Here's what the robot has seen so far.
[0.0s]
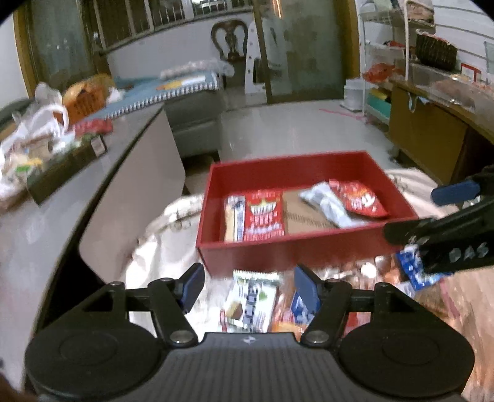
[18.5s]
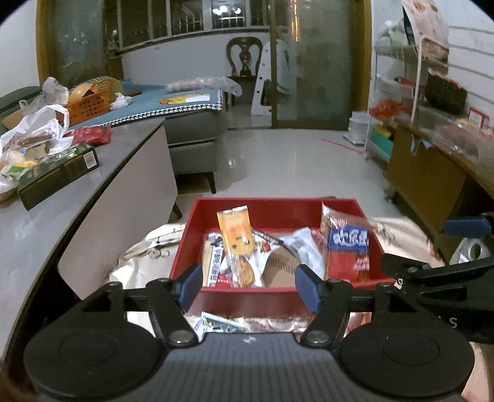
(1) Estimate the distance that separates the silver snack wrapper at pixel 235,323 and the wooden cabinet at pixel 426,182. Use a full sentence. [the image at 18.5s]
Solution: The wooden cabinet at pixel 426,182 lies at a distance from the silver snack wrapper at pixel 235,323 of about 77.4 centimeters.
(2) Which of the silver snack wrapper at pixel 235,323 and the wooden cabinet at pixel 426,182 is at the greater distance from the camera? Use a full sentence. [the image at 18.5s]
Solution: As for the silver snack wrapper at pixel 235,323 and the wooden cabinet at pixel 426,182, the farther away is the wooden cabinet.
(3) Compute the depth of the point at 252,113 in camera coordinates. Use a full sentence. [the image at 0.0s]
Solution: By my estimate, the point at 252,113 is 160.5 centimeters from the camera.
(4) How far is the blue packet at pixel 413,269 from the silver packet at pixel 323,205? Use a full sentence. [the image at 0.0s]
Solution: The blue packet at pixel 413,269 and the silver packet at pixel 323,205 sit about 16.9 centimeters from each other.
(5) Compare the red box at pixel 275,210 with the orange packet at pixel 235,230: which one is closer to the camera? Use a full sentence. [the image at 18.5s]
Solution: Of the red box at pixel 275,210 and the orange packet at pixel 235,230, the camera is closer to the orange packet.
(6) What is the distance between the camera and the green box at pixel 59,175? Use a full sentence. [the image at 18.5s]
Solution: The depth at the green box at pixel 59,175 is 32.0 centimeters.
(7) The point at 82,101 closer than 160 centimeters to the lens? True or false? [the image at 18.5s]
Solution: true
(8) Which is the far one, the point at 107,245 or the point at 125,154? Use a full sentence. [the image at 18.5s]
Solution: Between the point at 107,245 and the point at 125,154, the greater distance from the camera belongs to the point at 125,154.
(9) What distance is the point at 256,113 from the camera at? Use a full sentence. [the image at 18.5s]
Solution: The z-distance from the camera to the point at 256,113 is 215.5 centimeters.
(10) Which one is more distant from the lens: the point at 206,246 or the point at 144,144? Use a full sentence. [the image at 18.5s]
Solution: Comparing the point at 206,246 with the point at 144,144, the object at greater depth is the point at 144,144.
